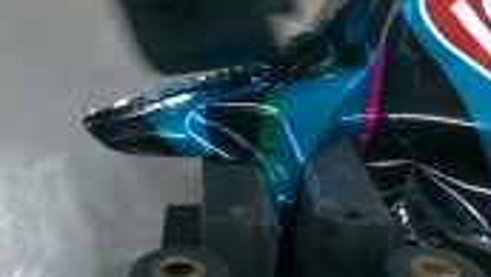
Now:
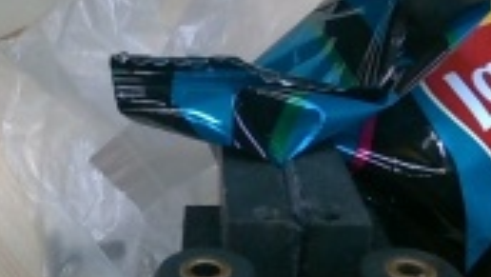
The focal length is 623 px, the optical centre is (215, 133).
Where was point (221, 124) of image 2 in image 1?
moved
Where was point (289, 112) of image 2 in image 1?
moved
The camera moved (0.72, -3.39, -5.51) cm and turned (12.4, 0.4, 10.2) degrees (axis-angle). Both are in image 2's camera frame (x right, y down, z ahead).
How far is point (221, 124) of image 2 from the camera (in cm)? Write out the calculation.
Match in image 1: it moved, so can't triangulate
Depth by eye ≈ 9.4 cm
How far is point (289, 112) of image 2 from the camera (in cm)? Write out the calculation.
Match in image 1: it moved, so can't triangulate
Depth by eye ≈ 9.3 cm
